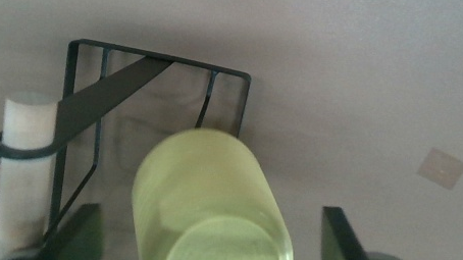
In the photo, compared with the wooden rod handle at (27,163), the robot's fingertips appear lower.
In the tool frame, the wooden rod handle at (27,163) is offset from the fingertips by 50 millimetres left, 41 millimetres up and 50 millimetres back.
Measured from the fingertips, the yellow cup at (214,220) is 15 millimetres away.
